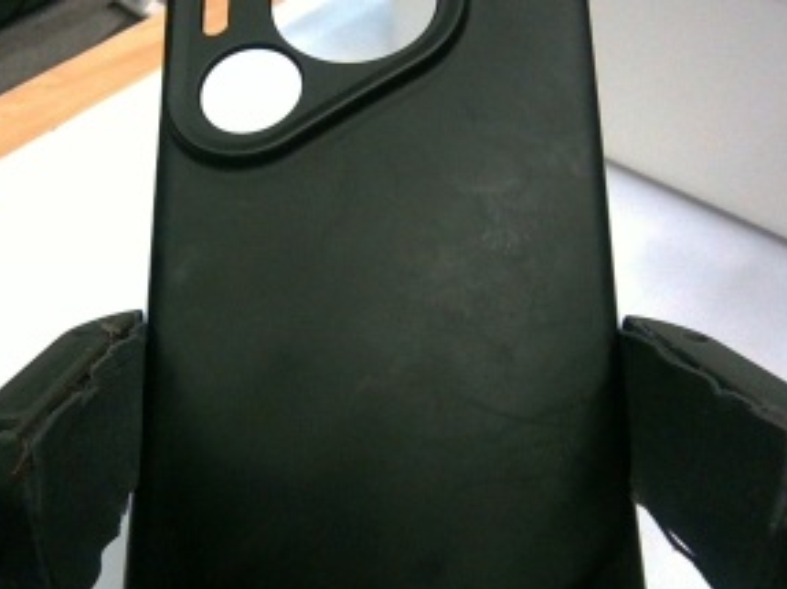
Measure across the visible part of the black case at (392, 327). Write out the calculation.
Real size ≈ 6.8 cm
Edges: (151, 326), (614, 328)
Size in the image = √((614 − 151)² + (328 − 326)²) = 463 px
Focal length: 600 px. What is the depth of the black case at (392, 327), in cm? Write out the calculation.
Distance = focal length × real size ÷ size in the image = 600 × 6.8 ÷ 463 = 8.8 cm
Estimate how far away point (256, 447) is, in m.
0.08
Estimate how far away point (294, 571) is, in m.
0.08
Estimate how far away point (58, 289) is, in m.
0.27
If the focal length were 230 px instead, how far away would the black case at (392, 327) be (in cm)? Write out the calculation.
Distance = focal length × real size ÷ size in the image = 230 × 6.8 ÷ 463 = 3.4 cm
